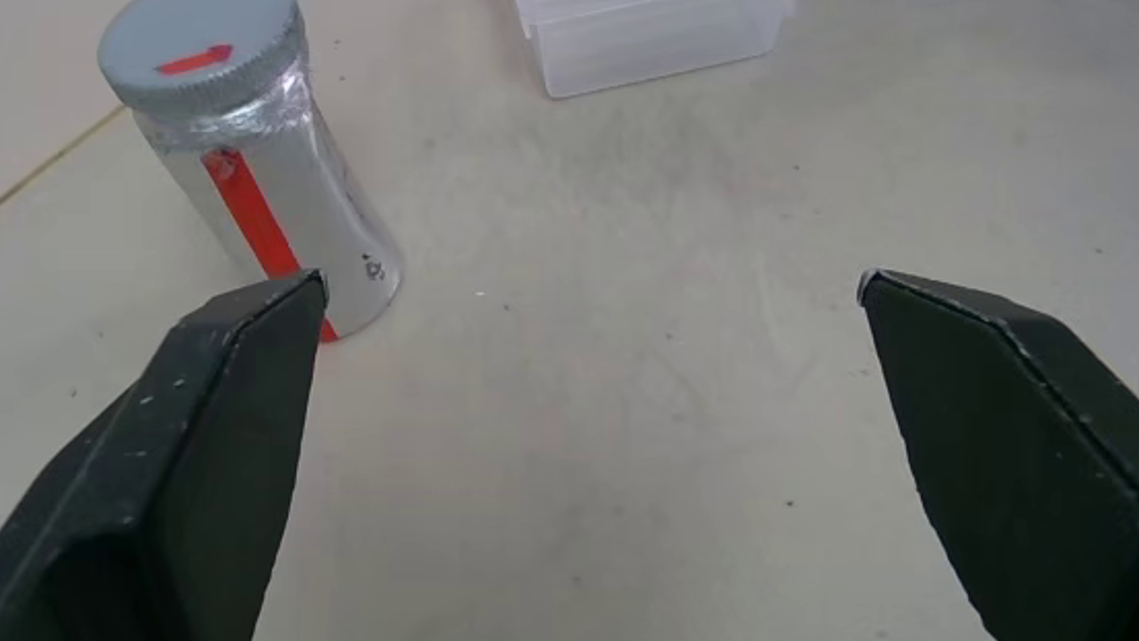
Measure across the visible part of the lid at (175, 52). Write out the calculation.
Actual span: about 4.8 cm
Edge pixels: (107, 80), (296, 4)
Apparent span = sqrt((296 - 107)^2 + (80 - 4)^2) = 204 px
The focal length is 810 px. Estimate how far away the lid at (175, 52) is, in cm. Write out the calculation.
Depth = focal length * actual span / apparent span = 810 * 4.8 / 204 = 19.1 cm
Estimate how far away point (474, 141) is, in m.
0.302
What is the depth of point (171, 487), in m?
0.061
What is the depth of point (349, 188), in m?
0.236
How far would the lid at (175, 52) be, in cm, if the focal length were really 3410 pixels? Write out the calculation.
Depth = focal length * actual span / apparent span = 3410 * 4.8 / 204 = 80.2 cm
